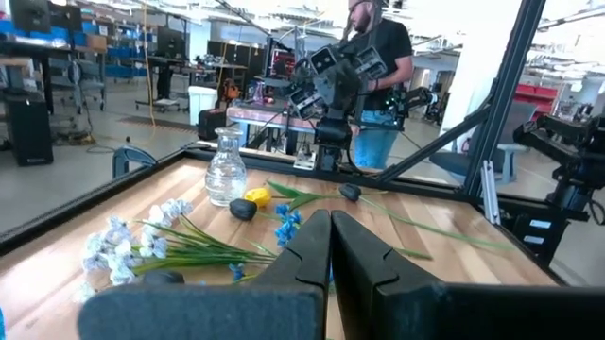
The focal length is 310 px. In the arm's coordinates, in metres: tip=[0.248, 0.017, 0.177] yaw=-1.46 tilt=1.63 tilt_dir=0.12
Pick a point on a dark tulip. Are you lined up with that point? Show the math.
Dark tulip: pixel (242, 208)
Where the gripper would land if lowered straight down: below the picture
Error right in the picture ≈ -0.094 m
Error up in the picture ≈ 0.368 m
Picture right, in the arm's axes = (cos(yaw), sin(yaw)) = (cos(-1.46), sin(-1.46)) = (0.111, -0.994)
Picture up, in the arm's axes = (-sin(yaw), cos(yaw)) = (0.994, 0.111)
Move = error right · picture right + error up · picture up = -0.094 · (0.111, -0.994) + 0.368 · (0.994, 0.111) = (0.355, 0.134) m
New position = tip + move = (0.248, 0.017) + (0.355, 0.134) = (0.603, 0.151) m
Distance to move = √(0.355² + 0.134²) = 0.379 m
Lined up (within 0.02 m)? 0.379 ≥ 0.02, so no
